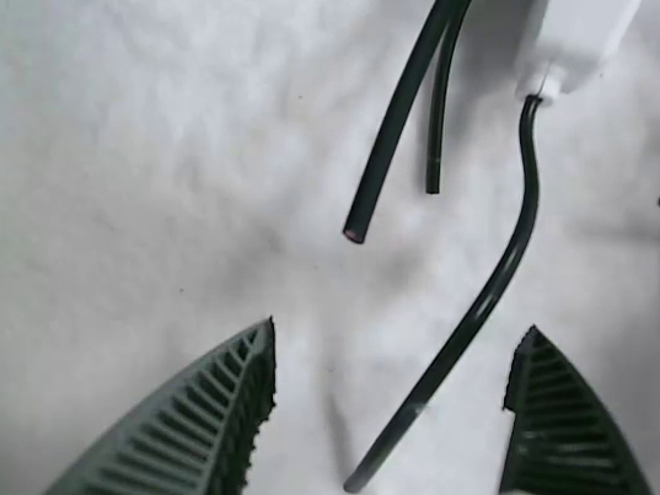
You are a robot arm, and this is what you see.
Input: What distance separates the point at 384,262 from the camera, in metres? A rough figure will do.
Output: 0.15 metres
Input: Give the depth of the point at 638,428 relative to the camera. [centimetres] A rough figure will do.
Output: 15 centimetres
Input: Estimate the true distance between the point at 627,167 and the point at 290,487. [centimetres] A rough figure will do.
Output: 13 centimetres
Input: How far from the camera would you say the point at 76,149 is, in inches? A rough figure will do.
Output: 6 inches
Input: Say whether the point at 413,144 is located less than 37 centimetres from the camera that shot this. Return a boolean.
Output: true
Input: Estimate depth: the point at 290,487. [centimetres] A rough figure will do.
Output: 16 centimetres
